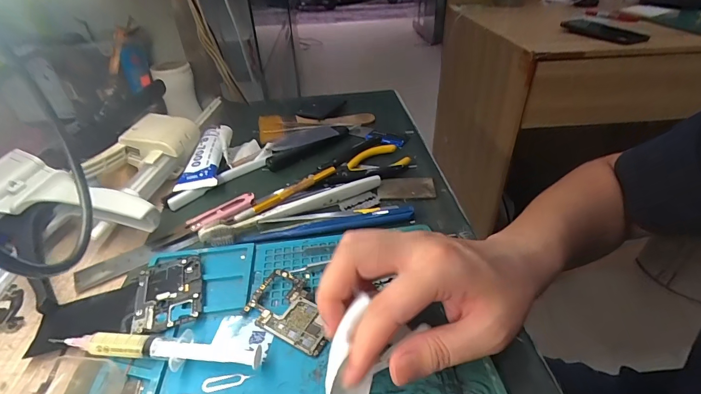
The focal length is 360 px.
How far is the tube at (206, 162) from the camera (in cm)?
42.5
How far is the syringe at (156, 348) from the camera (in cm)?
23.5
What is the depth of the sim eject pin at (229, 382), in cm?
22.5
